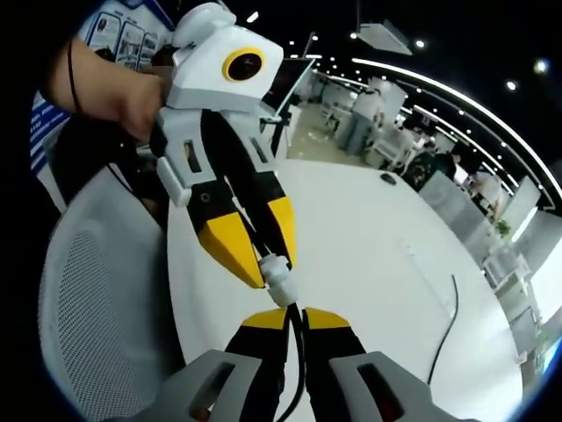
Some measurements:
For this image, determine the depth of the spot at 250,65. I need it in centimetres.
About 8.6 centimetres.

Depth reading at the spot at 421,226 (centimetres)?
About 62.6 centimetres.

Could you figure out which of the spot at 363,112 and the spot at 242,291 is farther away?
The spot at 363,112.

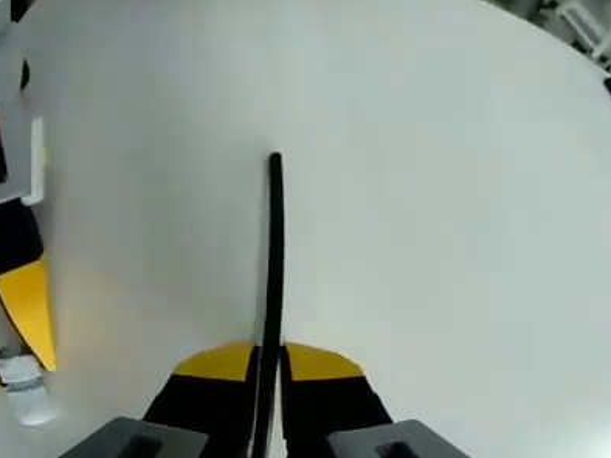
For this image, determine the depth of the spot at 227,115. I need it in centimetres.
About 16.5 centimetres.

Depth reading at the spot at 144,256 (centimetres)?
About 12.9 centimetres.

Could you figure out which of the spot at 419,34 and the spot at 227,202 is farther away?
The spot at 419,34.

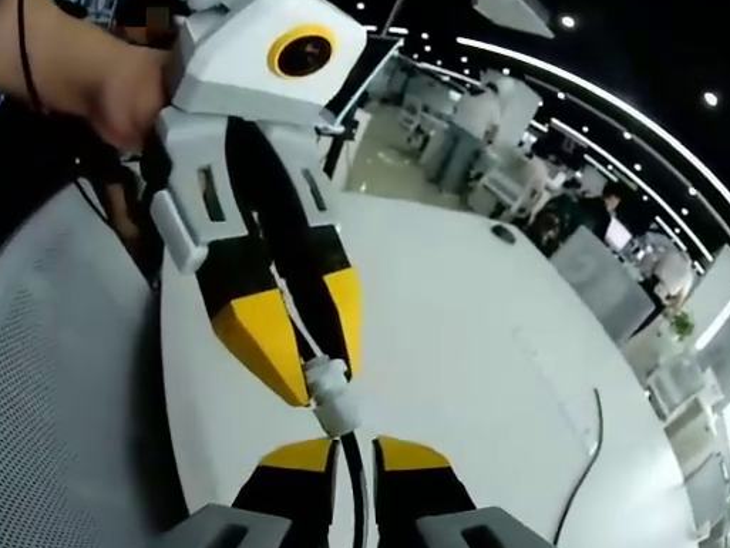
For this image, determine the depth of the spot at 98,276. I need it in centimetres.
About 21.8 centimetres.

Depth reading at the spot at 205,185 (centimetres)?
About 9.6 centimetres.

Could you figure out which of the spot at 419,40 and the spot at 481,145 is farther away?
The spot at 419,40.

